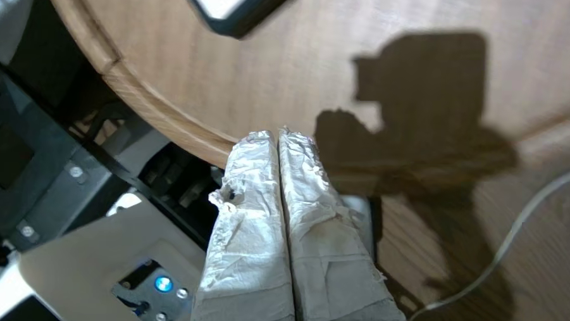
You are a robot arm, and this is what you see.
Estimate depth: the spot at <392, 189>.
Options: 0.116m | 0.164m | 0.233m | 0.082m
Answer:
0.233m
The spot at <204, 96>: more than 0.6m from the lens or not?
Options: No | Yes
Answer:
No
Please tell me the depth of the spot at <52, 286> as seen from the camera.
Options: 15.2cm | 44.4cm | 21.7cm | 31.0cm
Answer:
21.7cm
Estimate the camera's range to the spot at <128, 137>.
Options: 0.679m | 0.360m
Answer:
0.679m
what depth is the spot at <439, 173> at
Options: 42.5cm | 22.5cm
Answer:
22.5cm
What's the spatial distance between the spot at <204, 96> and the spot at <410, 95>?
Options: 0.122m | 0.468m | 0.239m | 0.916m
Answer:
0.122m
